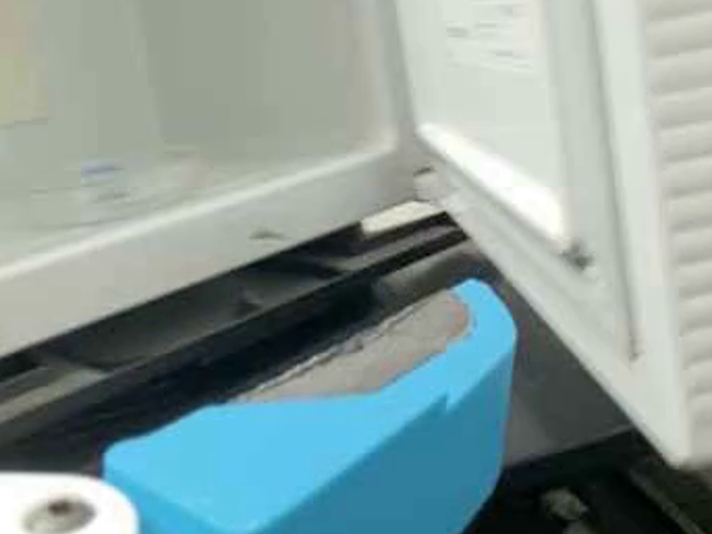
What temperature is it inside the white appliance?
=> I can't tell the temperature inside it from this photo.
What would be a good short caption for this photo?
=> White appliance with its door open
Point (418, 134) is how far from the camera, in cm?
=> 51.6
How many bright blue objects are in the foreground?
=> One
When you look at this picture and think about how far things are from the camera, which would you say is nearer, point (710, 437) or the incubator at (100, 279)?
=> point (710, 437)
